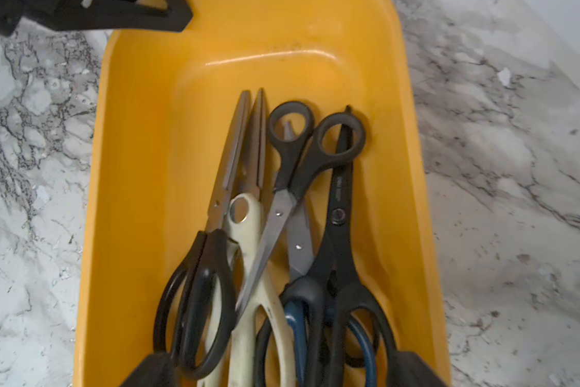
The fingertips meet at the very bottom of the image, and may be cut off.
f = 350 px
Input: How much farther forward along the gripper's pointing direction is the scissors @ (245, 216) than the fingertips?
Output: about 111 mm
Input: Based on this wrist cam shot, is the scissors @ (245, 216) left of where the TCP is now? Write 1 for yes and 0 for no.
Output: 1
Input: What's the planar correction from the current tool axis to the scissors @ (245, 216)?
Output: left: 16 mm, then down: 22 mm
